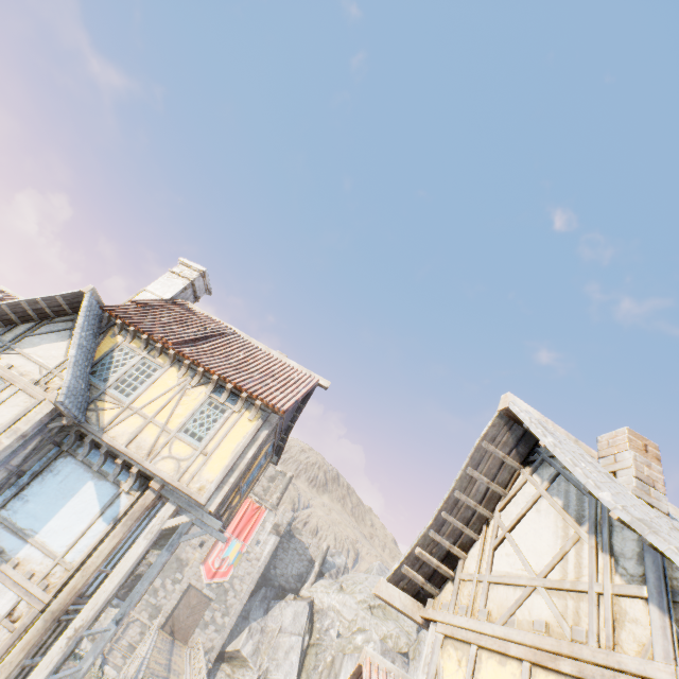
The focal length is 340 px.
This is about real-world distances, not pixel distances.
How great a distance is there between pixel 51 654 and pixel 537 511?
9521 millimetres

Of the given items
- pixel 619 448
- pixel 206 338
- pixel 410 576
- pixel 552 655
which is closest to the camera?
pixel 552 655

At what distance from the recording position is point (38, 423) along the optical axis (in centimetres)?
833

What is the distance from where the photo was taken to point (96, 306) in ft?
34.3

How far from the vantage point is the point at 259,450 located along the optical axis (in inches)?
389

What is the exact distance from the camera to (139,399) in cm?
964

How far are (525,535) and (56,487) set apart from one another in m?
10.4

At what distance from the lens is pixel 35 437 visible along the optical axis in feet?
27.3

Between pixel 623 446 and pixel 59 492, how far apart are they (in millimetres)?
11852

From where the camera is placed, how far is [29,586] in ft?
24.1

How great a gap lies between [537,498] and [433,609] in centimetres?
247

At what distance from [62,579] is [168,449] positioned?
10.7ft

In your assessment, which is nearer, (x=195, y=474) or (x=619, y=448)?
(x=619, y=448)

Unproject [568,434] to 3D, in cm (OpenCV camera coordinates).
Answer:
(374, 155, 555)

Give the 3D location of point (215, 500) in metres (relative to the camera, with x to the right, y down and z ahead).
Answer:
(-3.14, 4.09, 8.63)

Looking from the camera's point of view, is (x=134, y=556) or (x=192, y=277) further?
(x=192, y=277)

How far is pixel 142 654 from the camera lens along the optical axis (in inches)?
753

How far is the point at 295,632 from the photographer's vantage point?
3525 cm

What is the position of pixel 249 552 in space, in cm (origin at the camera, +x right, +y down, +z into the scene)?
(-998, 2367, 3778)

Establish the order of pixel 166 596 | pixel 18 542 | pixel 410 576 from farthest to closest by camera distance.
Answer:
pixel 166 596 → pixel 18 542 → pixel 410 576

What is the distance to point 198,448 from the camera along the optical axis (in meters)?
9.17

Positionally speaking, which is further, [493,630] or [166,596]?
[166,596]

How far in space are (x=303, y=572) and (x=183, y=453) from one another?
40.9 meters
